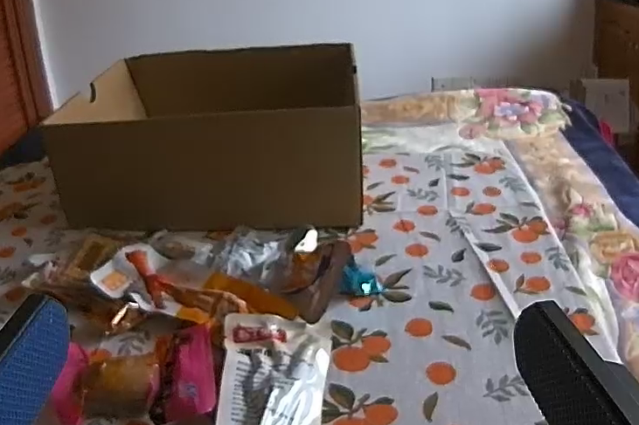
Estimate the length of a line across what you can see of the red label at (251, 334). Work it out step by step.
Actual size ≈ 3.8 cm
Endpoints: (232, 334), (286, 334)
Size in the image = 286 − 232 = 54 px
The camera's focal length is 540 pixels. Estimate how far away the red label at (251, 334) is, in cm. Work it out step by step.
Distance = focal length × actual size ÷ size in the image = 540 × 3.8 ÷ 54 = 38.0 cm
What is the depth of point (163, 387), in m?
0.31
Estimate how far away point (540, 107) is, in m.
1.38
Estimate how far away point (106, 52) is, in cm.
236.3
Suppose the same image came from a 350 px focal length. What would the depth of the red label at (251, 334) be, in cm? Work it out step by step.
Distance = focal length × actual size ÷ size in the image = 350 × 3.8 ÷ 54 = 24.6 cm
